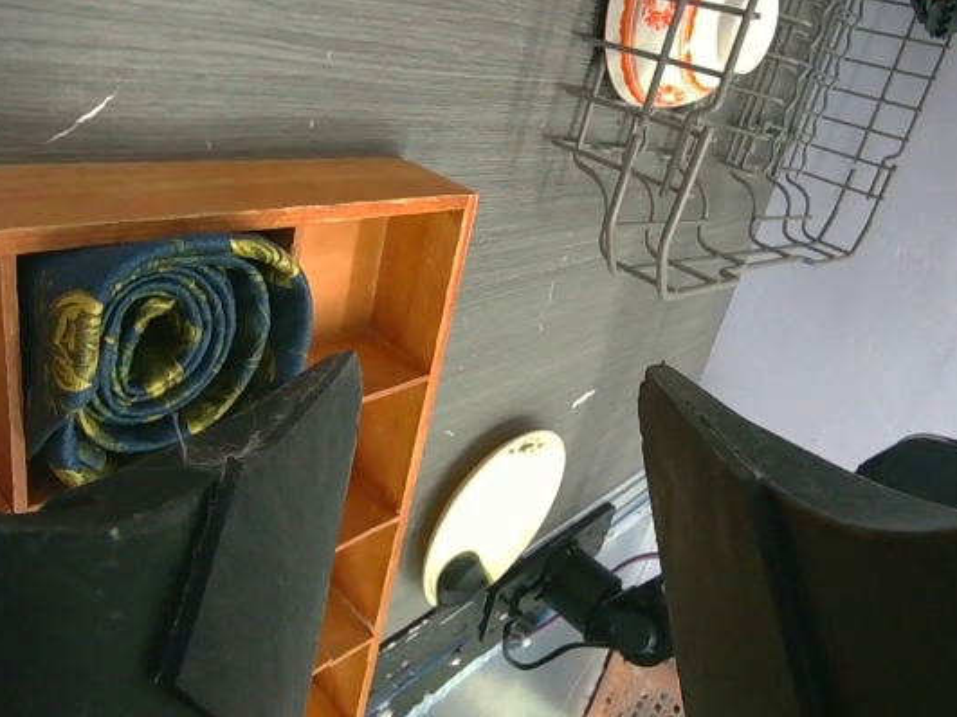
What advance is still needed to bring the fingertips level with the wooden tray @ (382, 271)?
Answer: About 5 in.
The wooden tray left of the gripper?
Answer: Yes.
